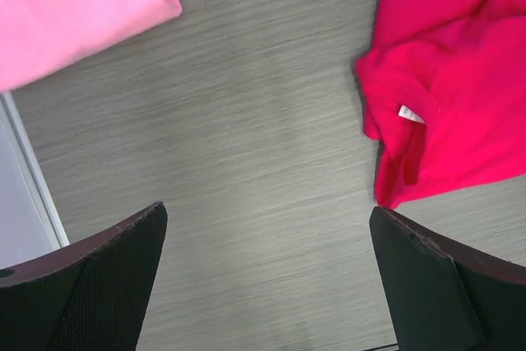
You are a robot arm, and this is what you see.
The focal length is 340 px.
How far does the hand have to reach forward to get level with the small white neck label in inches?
8.3 inches
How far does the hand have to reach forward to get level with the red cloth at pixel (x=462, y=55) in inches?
9.5 inches
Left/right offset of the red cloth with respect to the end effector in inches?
Right 8.0 inches
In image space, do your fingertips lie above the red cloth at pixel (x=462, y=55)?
No
